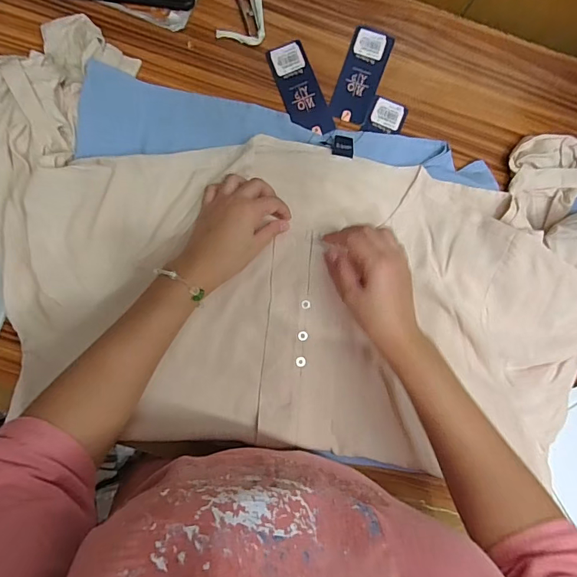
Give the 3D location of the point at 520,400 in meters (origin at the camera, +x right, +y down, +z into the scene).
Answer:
(0.263, 0.128, 0.476)

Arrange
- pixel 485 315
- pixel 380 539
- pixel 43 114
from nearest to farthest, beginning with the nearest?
pixel 380 539
pixel 43 114
pixel 485 315

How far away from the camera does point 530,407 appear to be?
47.9 cm

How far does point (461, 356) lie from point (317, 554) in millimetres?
314

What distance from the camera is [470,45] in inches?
20.71

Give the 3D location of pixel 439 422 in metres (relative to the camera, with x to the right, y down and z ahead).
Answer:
(0.132, 0.116, 0.365)

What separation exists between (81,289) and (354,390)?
1.046 feet

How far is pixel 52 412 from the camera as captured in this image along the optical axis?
0.304m

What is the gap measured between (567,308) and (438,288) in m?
0.143

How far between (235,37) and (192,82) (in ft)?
0.242

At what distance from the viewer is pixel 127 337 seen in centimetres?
34.7

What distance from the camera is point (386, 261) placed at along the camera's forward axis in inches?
15.17

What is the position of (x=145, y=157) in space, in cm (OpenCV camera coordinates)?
(-15.7, -14.4, 46.0)

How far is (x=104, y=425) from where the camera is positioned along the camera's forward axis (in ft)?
1.056

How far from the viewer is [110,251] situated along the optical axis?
1.491ft

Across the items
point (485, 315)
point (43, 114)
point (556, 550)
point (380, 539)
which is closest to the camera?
point (380, 539)

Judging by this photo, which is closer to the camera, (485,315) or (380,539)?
(380,539)

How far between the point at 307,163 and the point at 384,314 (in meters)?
0.200

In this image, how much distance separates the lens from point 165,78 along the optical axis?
488 mm

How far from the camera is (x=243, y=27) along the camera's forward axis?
0.496 meters

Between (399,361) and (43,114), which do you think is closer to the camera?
(399,361)

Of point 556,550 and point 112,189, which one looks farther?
point 112,189

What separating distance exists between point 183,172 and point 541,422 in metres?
0.498
